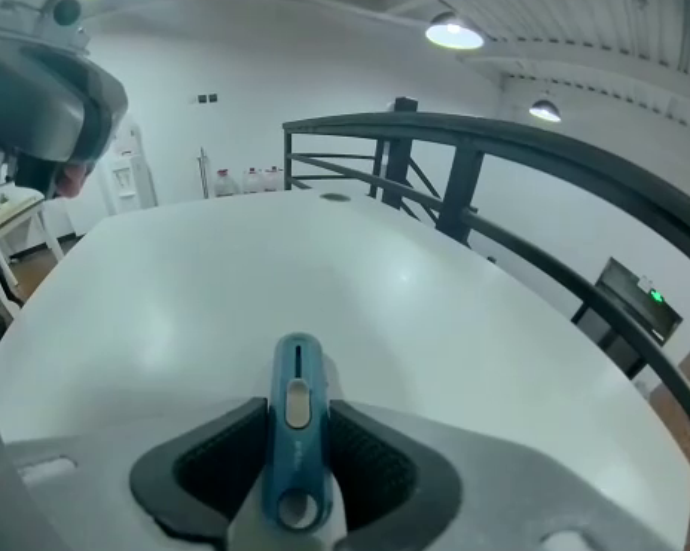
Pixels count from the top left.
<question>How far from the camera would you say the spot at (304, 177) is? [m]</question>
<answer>approx. 1.75 meters</answer>
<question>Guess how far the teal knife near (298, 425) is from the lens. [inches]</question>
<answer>approx. 3 inches</answer>
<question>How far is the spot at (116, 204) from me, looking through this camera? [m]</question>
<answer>approx. 1.76 meters</answer>
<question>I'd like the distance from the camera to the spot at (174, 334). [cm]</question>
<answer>approx. 13 centimeters</answer>
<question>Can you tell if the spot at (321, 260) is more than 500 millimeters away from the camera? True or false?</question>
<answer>false</answer>
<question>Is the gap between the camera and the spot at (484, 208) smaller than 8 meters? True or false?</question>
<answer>true</answer>
